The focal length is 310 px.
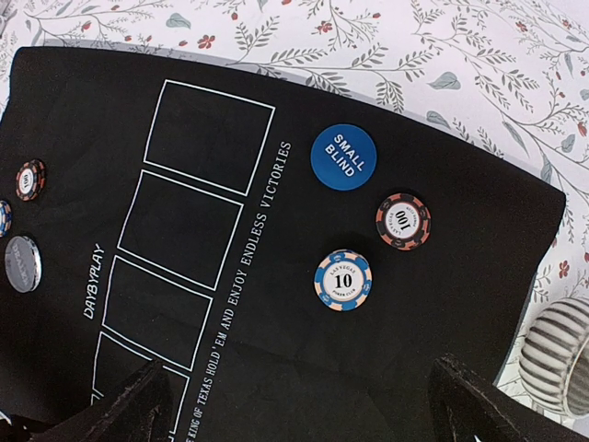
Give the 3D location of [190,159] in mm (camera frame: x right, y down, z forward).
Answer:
(-84, -47, 235)

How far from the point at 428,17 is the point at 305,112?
16.3cm

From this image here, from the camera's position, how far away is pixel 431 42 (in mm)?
236

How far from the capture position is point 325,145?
22.2cm

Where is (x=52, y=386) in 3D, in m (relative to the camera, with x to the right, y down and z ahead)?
(-0.268, 0.184, 0.238)

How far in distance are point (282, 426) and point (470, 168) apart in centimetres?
26.2

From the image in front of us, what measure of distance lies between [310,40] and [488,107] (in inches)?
6.61

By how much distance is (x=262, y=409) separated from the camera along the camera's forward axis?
0.745ft

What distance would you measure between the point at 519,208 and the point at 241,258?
231mm

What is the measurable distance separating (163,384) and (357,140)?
0.194 meters

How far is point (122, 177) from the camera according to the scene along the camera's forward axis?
240mm

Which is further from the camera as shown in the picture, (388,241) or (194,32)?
(194,32)

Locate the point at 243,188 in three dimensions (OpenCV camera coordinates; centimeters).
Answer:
(-4.0, -2.3, 23.4)

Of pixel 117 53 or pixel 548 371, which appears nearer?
pixel 548 371

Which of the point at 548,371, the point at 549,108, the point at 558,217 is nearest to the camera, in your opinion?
the point at 548,371

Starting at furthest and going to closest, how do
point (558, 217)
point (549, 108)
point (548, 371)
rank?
point (549, 108)
point (558, 217)
point (548, 371)

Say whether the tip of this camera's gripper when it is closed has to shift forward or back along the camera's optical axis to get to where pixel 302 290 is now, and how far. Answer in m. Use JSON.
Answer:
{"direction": "forward", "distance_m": 0.137}

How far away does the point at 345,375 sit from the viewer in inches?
8.87

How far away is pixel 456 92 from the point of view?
0.232 metres

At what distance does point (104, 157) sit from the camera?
240 mm

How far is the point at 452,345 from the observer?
22.1 cm

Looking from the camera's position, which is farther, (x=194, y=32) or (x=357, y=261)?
(x=194, y=32)

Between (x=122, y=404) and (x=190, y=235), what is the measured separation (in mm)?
178

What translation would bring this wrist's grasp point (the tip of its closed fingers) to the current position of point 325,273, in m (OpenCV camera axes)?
(0.019, -0.015, 0.118)

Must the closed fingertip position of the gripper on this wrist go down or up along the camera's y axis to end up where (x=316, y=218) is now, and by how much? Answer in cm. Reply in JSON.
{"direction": "up", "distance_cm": 5.3}

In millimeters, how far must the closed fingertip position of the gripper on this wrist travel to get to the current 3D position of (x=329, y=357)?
146

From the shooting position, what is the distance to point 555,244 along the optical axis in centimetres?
22.2
